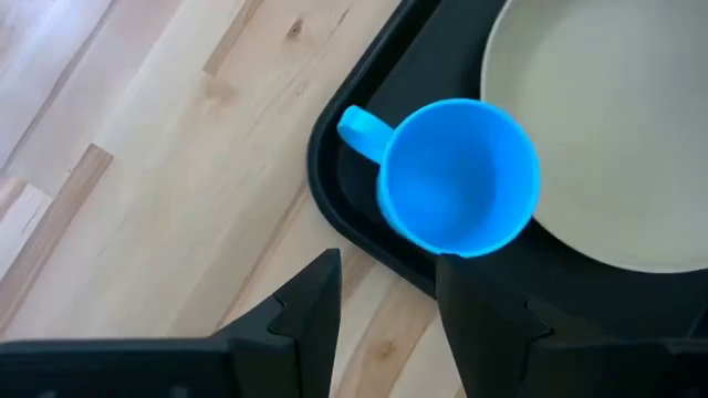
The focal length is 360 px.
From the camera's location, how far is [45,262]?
28.6cm

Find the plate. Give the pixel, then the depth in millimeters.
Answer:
(599, 122), 299 millimeters

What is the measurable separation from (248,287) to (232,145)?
11.9 centimetres

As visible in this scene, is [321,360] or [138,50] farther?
[138,50]

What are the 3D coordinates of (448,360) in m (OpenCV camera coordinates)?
(0.075, 0.128, 0.290)

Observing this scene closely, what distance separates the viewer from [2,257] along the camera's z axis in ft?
0.936

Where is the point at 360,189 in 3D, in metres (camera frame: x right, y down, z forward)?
(0.003, -0.012, 0.297)

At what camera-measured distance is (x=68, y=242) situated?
28.7cm

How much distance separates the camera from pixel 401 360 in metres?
0.290

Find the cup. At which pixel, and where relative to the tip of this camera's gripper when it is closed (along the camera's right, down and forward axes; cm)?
(459, 189), offset (7.1, -3.0, 17.3)

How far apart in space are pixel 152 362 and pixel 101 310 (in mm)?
321

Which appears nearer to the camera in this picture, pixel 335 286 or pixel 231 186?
pixel 335 286

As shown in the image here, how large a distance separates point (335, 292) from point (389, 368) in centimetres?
23.1

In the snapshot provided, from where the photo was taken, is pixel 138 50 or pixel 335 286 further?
pixel 138 50

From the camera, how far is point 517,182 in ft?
0.706

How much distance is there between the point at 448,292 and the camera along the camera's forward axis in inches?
3.67

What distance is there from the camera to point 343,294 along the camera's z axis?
0.954ft

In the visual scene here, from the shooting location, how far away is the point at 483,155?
24.5 centimetres

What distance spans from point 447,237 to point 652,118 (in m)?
0.206
